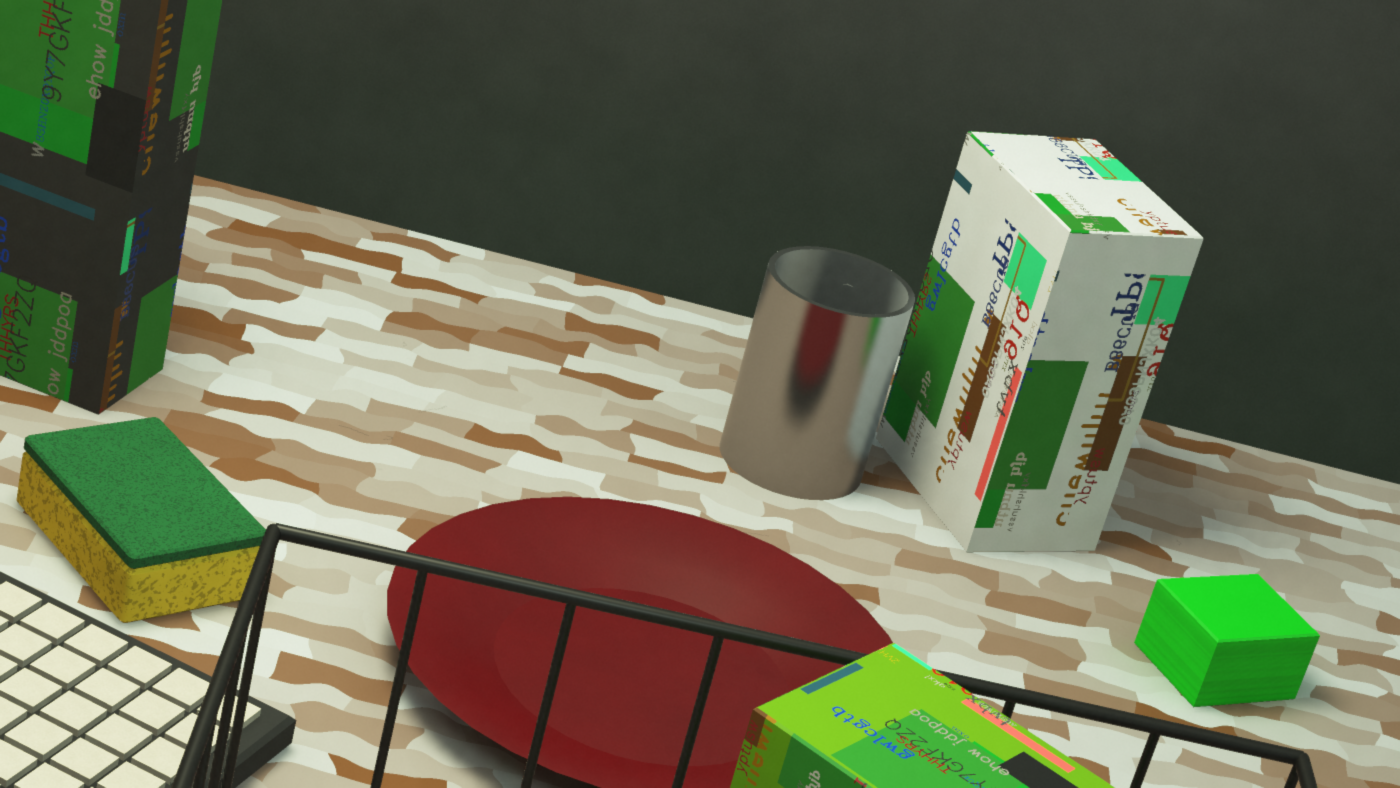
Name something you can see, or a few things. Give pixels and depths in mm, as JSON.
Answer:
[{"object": "block", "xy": [1226, 639], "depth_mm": 1128}, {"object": "plate", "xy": [613, 657], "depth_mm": 1066}]

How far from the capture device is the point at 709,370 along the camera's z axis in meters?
1.312

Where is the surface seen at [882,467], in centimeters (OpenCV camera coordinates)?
(8.4, 3.4, 126.6)

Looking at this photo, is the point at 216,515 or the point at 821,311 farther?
the point at 821,311

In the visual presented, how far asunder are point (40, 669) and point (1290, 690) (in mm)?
523

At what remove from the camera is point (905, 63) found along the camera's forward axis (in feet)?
4.887

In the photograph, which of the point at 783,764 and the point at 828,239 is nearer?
the point at 783,764

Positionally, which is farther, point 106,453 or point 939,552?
point 939,552

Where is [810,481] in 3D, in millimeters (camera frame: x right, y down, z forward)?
(49, 39, 1218)

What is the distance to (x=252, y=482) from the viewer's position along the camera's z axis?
1.126 metres

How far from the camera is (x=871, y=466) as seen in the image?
1264mm

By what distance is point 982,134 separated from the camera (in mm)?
1216

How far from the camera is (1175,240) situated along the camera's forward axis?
1164 millimetres

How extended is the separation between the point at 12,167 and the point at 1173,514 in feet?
1.814

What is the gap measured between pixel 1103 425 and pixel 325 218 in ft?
1.339

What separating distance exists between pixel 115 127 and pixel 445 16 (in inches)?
17.24

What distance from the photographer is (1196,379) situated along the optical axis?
1.554 meters

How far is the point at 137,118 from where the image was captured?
108.3 centimetres
